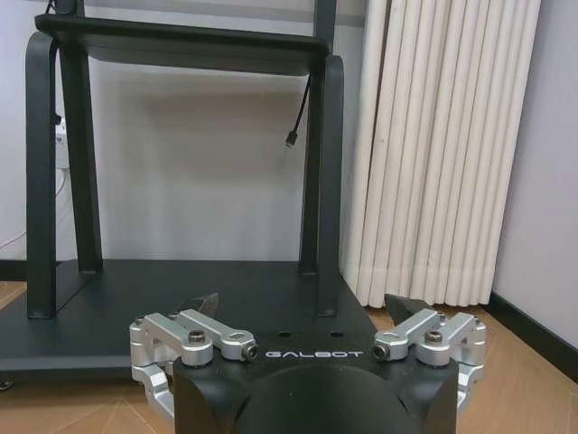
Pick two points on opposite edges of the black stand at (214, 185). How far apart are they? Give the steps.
True size ≈ 55.8 cm
Endpoints: (27, 189), (339, 184)
Size in the image = √((339 − 27)² + (189 − 184)²) = 312 px
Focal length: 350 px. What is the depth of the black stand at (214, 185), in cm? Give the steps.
Depth = focal length × true size ÷ size in the image = 350 × 55.8 ÷ 312 = 62.6 cm
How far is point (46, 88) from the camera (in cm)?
60.2
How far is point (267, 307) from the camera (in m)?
0.712
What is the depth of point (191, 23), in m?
0.831
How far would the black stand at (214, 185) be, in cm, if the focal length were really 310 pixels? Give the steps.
Depth = focal length × true size ÷ size in the image = 310 × 55.8 ÷ 312 = 55.4 cm
